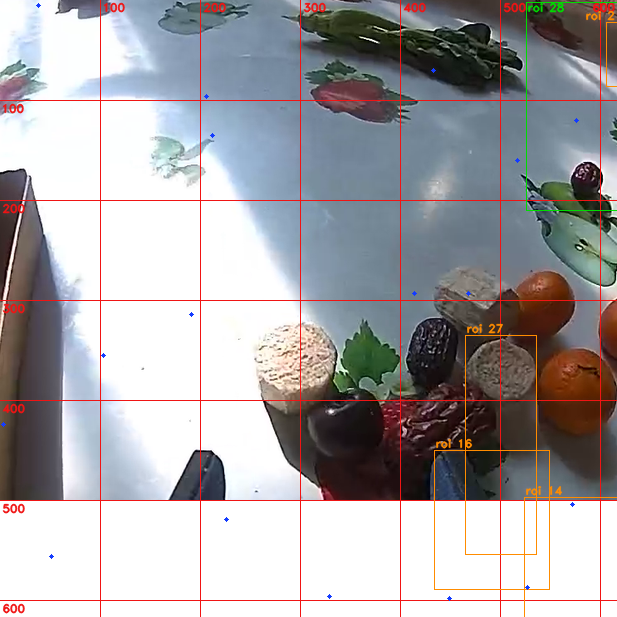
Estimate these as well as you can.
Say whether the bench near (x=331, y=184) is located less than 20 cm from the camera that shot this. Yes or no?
No
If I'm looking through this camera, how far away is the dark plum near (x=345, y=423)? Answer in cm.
16.1
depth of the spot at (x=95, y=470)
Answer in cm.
15.7
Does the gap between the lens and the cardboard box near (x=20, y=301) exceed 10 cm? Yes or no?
Yes
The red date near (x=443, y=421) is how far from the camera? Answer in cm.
15.9
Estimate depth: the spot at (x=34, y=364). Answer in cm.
18.3
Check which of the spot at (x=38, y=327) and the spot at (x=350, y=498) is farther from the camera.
spot at (x=38, y=327)
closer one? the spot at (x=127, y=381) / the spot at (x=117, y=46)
spot at (x=127, y=381)
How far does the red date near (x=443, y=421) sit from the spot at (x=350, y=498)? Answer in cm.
4.2
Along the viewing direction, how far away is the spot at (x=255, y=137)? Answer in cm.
29.8
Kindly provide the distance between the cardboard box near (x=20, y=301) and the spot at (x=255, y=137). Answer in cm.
16.6
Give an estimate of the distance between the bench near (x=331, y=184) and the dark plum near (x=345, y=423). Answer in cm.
14.6
